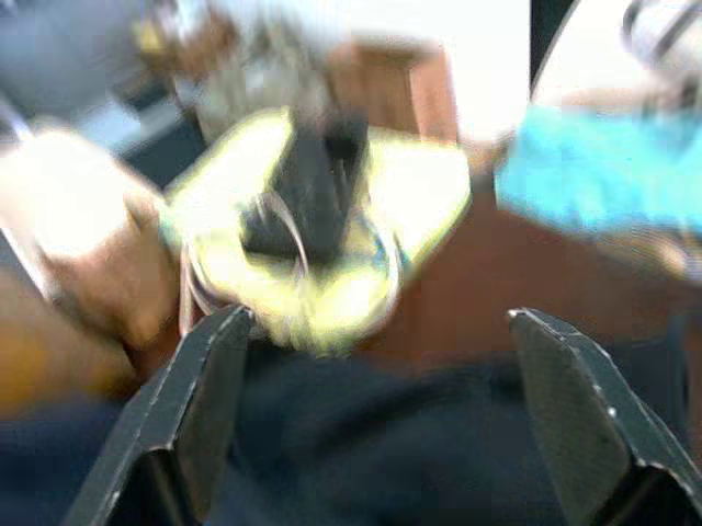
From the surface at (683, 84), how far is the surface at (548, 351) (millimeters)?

739 millimeters.

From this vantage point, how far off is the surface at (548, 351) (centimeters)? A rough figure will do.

9 centimeters.

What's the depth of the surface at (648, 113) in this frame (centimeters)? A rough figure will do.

67 centimeters.

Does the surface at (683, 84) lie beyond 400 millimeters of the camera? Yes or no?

Yes.

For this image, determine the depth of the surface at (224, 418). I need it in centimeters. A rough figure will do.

8 centimeters.

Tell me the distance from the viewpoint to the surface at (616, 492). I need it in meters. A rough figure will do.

0.07 meters.

